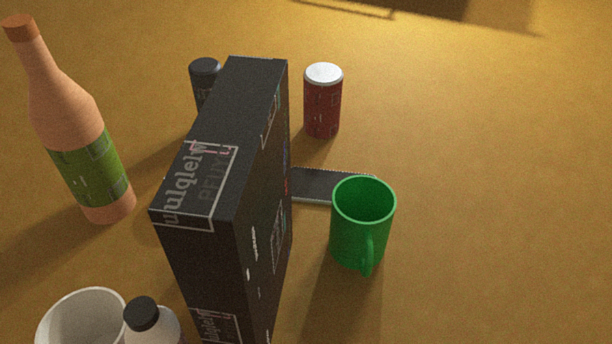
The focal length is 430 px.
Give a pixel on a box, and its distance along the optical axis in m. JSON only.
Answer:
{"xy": [232, 204], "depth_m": 0.278}

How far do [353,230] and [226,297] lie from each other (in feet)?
0.708

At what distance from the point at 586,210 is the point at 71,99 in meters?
0.739

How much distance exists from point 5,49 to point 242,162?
0.960m

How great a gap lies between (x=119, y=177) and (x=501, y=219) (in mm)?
565

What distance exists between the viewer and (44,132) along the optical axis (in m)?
0.503

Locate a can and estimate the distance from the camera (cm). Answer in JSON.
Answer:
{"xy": [322, 99], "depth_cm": 69.9}

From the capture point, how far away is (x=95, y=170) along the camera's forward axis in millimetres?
561

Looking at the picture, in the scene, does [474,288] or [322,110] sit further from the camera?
[322,110]

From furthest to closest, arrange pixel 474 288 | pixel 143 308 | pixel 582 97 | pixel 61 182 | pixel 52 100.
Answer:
pixel 582 97, pixel 61 182, pixel 474 288, pixel 52 100, pixel 143 308

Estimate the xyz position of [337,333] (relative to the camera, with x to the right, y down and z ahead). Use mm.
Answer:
(39, 198, 522)

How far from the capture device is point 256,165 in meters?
0.319

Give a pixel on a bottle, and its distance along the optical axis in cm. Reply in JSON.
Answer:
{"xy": [71, 129], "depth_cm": 50.7}

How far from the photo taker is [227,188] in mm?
287

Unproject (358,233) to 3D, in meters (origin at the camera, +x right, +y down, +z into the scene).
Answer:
(0.065, 0.075, 0.522)

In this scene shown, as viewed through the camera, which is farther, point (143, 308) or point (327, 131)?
point (327, 131)

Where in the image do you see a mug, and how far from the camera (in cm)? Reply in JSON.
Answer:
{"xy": [353, 234], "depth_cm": 52.7}

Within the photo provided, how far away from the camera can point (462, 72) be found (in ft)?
3.018

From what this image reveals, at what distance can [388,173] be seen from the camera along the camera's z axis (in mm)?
709

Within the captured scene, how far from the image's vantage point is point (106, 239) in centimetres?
61.5

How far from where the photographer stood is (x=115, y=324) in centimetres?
50.6
